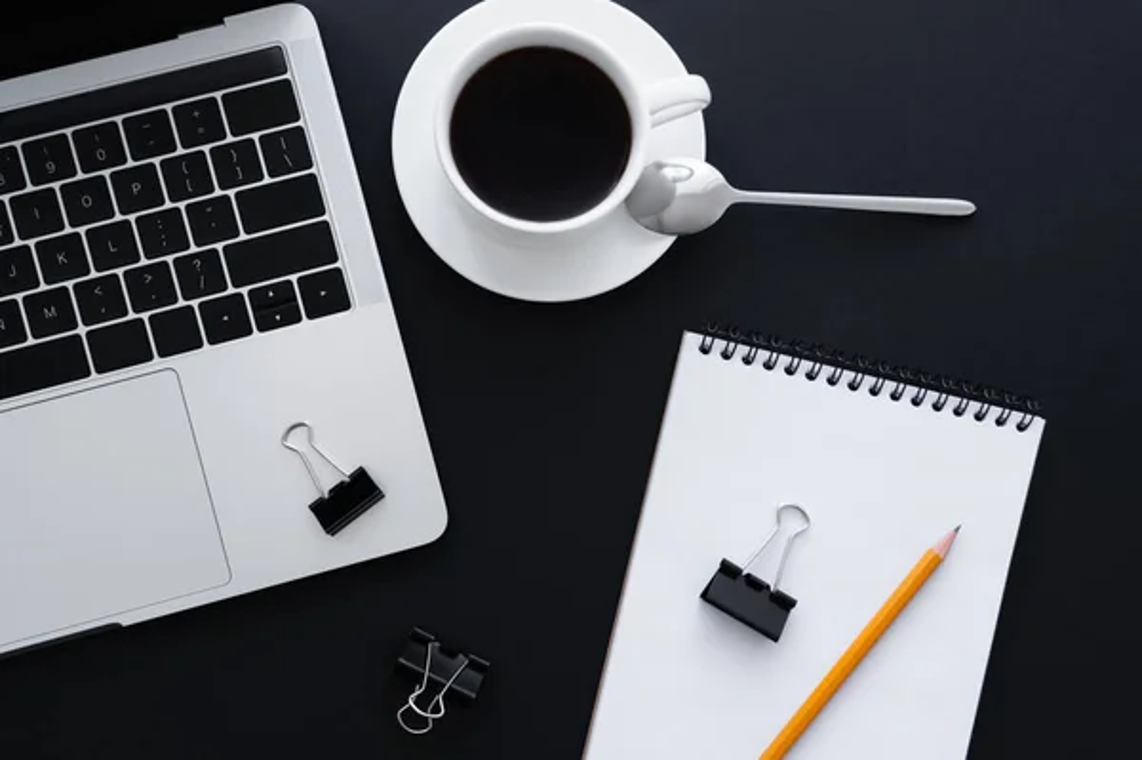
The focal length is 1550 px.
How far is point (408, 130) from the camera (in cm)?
57.7
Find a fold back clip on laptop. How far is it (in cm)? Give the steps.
Pixel: (339, 494)
Endpoints: (290, 425), (358, 517)
Apparent size = sqrt((358 - 290)^2 + (517 - 425)^2) = 114 px
True size: about 4.2 cm
Distance = focal length * true size / apparent size = 1550 * 4.2 / 114 = 57.1 cm
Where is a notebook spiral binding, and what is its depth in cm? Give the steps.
Pixel: (870, 376)
Endpoints: (699, 334), (1038, 414)
Apparent size = sqrt((1038 - 699)^2 + (414 - 334)^2) = 348 px
True size: about 13.5 cm
Distance = focal length * true size / apparent size = 1550 * 13.5 / 348 = 60.1 cm
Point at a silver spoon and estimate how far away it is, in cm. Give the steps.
Pixel: (710, 197)
Endpoints: (630, 193), (973, 208)
Apparent size = sqrt((973 - 630)^2 + (208 - 193)^2) = 343 px
True size: about 12.7 cm
Distance = focal length * true size / apparent size = 1550 * 12.7 / 343 = 57.4 cm
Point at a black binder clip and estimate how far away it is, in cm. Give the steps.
Pixel: (754, 589)
Endpoints: (739, 621), (796, 505)
Apparent size = sqrt((796 - 739)^2 + (621 - 505)^2) = 129 px
True size: about 4.9 cm
Distance = focal length * true size / apparent size = 1550 * 4.9 / 129 = 58.9 cm
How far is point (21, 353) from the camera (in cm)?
56.9
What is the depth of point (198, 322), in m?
0.574
